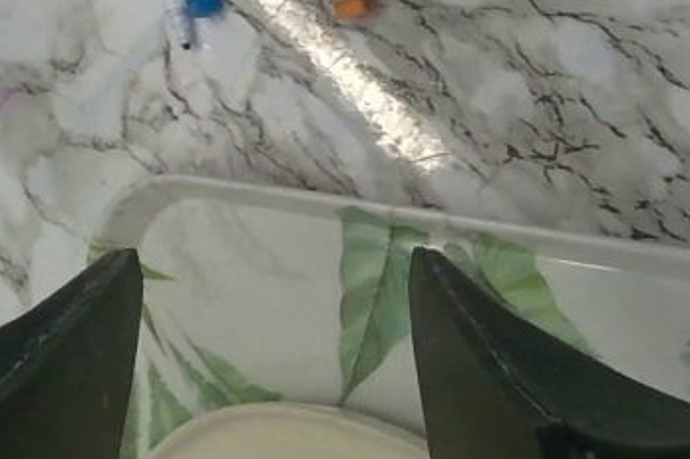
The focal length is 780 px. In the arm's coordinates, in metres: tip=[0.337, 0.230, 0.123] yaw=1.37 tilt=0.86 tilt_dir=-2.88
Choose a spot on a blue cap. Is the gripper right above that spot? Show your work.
Blue cap: pixel (205, 2)
Going straight down, the gripper lands at: (443, 187)
Offset right in the image ≈ -0.081 m
Offset up in the image ≈ 0.060 m
Image right, in the arm's axes = (cos(yaw), sin(yaw)) = (cos(1.37), sin(1.37)) = (0.199, 0.980)
Image up, in the arm's axes = (-sin(yaw), cos(yaw)) = (-0.980, 0.199)
Move = offset right × image right + offset up × image up = -0.081 × (0.199, 0.980) + 0.060 × (-0.980, 0.199) = (-0.075, -0.067) m
Target = tip + move = (0.337, 0.230) + (-0.075, -0.067) = (0.262, 0.163) m
Distance to move = √((-0.075)² + (-0.067)²) = 0.101 m
Lined up (within 0.02 m)? 0.101 ≥ 0.02, so no
